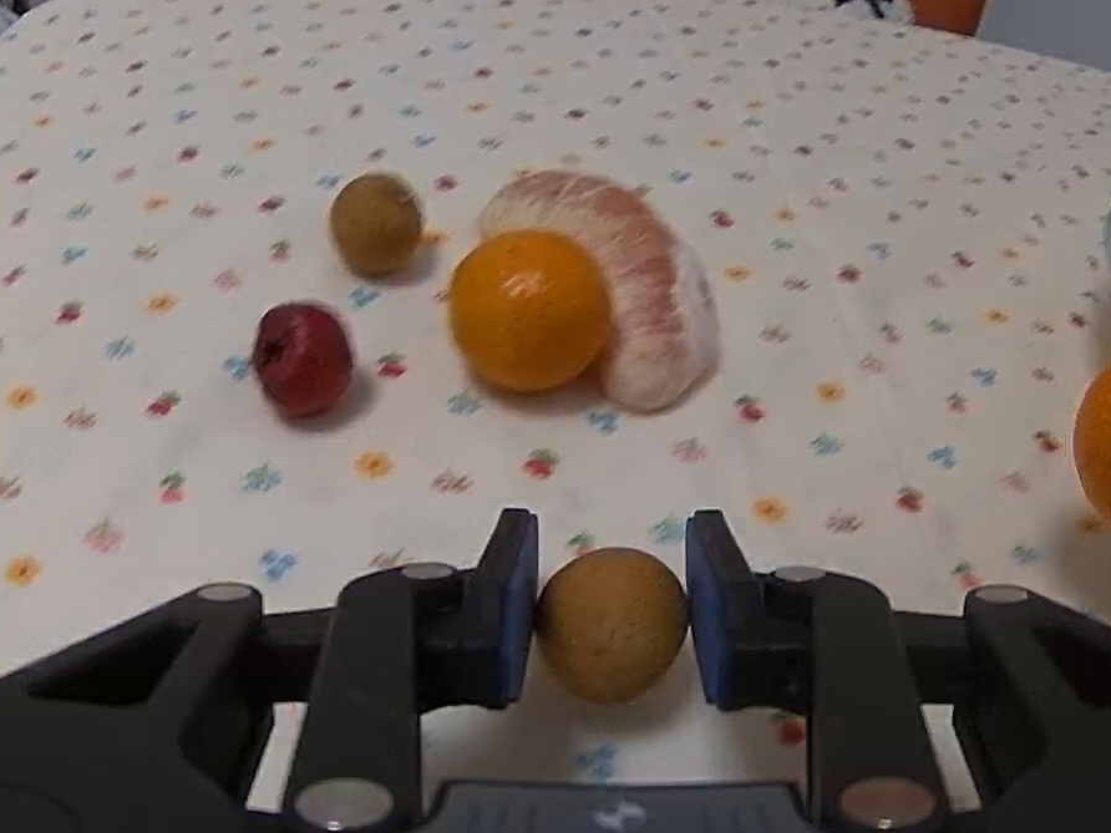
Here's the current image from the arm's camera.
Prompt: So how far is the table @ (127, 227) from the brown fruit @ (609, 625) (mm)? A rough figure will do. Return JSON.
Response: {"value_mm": 196}

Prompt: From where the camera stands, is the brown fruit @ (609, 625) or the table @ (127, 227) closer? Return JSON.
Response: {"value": "brown fruit"}

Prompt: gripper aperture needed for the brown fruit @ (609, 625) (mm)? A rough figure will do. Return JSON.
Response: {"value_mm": 24}

